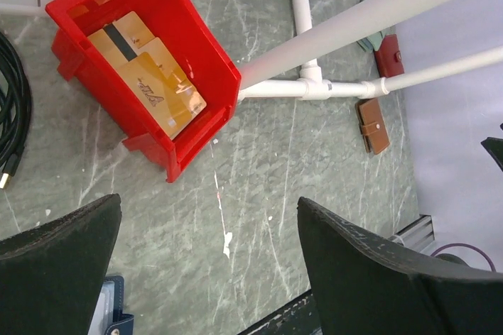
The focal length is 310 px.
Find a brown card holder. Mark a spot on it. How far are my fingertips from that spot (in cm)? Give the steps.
Where the fingertips would meet: at (207, 202), depth ≈ 14.9 cm
Brown card holder: at (372, 125), depth ≈ 59.8 cm
Forward = object depth − fingertip depth = 59.8 − 14.9 = 44.9 cm
Right of the fingertips ≈ 30.5 cm
Down from the fingertips ≈ -9.7 cm
Total distance = √(forward² + right² + down²) = √(44.9² + 30.5² + (-9.7)²) = 55.1 cm
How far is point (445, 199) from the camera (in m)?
0.762
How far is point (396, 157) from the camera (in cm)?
69.9
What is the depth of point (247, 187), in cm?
42.5
